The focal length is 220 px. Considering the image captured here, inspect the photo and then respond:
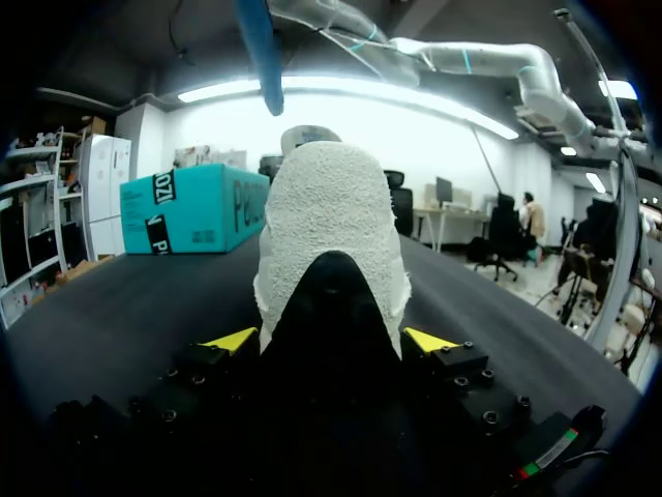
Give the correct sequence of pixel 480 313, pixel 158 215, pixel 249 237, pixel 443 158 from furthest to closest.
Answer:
pixel 443 158 → pixel 249 237 → pixel 158 215 → pixel 480 313

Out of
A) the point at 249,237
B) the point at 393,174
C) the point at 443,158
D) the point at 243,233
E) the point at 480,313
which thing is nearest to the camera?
the point at 480,313

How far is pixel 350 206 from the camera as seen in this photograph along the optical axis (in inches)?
3.82

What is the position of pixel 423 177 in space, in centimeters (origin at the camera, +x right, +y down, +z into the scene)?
(142.6, -121.8, 308.3)

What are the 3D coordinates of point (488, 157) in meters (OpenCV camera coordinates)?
(2.967, -1.848, 3.080)

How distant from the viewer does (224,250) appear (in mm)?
351

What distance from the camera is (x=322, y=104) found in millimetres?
2672

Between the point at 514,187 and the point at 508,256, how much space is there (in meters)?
1.881

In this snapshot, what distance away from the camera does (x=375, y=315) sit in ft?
0.275

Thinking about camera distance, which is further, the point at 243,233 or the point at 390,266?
the point at 243,233

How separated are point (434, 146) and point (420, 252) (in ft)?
11.354

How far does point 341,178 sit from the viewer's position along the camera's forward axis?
0.097 meters

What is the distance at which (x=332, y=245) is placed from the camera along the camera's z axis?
0.315 ft

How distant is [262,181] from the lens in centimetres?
57.8

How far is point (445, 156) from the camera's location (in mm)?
3023

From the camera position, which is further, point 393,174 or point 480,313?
point 393,174

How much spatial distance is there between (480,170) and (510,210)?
1056 millimetres

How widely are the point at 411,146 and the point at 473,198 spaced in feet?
4.872

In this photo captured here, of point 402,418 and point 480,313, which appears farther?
point 480,313

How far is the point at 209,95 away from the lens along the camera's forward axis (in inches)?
86.65

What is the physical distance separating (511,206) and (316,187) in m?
3.808

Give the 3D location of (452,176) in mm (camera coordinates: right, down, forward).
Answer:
(2010, -1318, 3114)
